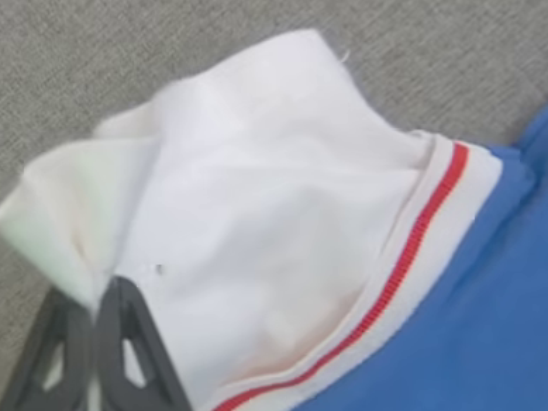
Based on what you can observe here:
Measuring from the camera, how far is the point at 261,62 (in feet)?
0.58

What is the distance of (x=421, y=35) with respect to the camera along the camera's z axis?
0.21m

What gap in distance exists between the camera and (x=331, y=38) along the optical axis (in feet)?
0.68

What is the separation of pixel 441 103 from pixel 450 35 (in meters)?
0.02

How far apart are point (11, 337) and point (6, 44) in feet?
0.29

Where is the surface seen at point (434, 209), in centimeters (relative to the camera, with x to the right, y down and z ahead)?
(3.8, 0.1, 19.1)

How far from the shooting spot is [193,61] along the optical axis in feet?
0.66

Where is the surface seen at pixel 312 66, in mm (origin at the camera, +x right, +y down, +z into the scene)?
(8, -34, 183)

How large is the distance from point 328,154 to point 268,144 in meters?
0.02

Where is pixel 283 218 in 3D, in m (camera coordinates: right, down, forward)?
(0.002, 0.003, 0.171)

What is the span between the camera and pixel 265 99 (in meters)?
0.18

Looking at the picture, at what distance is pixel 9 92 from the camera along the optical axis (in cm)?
19.5

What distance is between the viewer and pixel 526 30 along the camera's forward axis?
21.6 centimetres

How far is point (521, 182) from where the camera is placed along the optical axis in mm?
204

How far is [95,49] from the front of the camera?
0.20 metres
